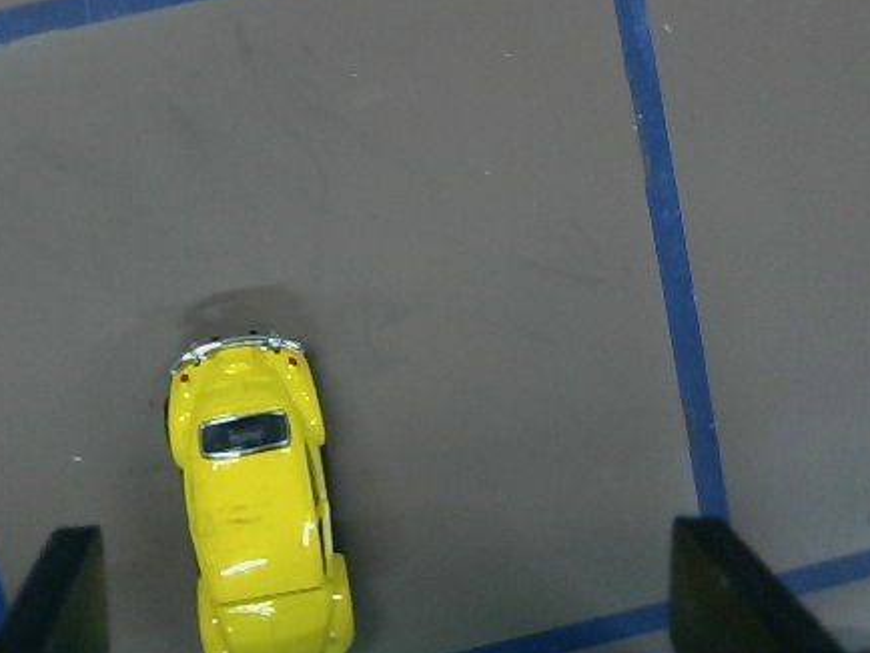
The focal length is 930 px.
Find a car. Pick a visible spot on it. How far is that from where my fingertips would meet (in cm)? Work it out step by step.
Where the fingertips would meet: pixel (381, 541), depth ~ 16.0 cm
Car: pixel (243, 411), depth ~ 27.0 cm
Ahead = object depth - fingertip depth = 27.0 - 16.0 = 11.0 cm
Right of the fingertips ~ -3.2 cm
Down from the fingertips ~ 0.2 cm
Total distance = sqrt(ahead**2 + right**2 + down**2) = sqrt(11.0**2 + (-3.2)**2 + 0.2**2) = 11.5 cm
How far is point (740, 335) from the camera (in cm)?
30.5
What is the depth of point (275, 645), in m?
0.279
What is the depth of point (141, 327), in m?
0.295
